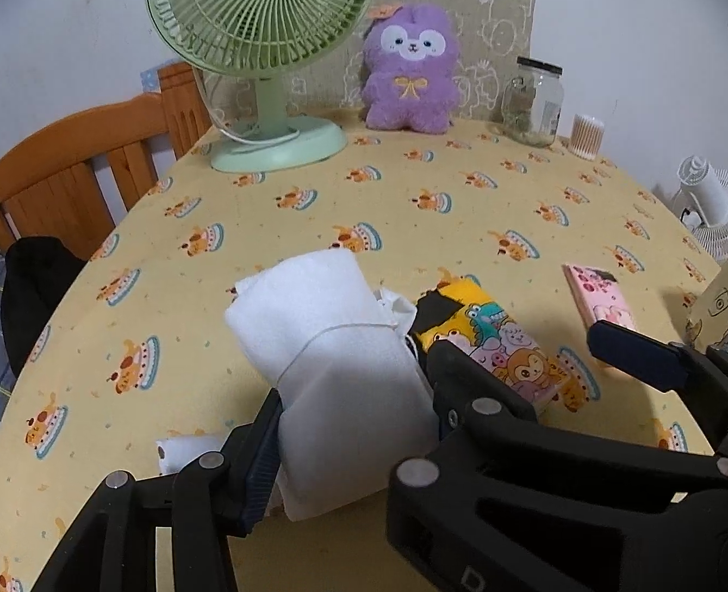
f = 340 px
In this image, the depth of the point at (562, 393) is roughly 14.2 centimeters.
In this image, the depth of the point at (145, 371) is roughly 15.1 centimeters.
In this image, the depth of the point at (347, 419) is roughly 9.4 centimeters.
